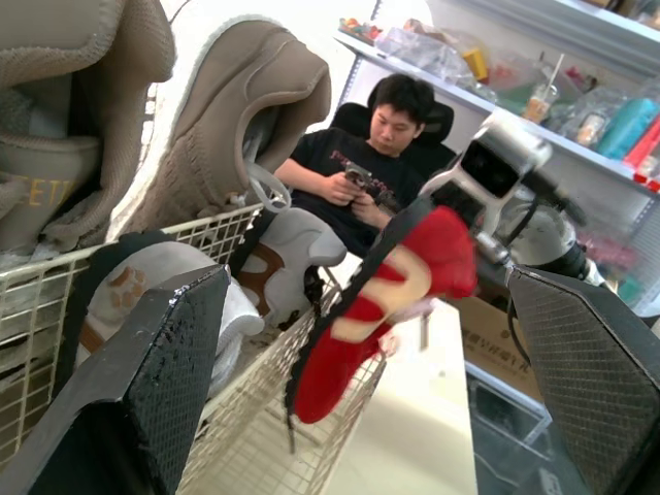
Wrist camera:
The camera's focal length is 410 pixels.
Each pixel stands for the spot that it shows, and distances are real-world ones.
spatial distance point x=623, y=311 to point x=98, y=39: 137mm
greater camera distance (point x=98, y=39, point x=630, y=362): Point x=98, y=39
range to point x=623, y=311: 70mm
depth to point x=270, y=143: 275mm
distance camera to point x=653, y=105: 1295mm
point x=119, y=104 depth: 151mm
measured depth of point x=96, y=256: 173mm
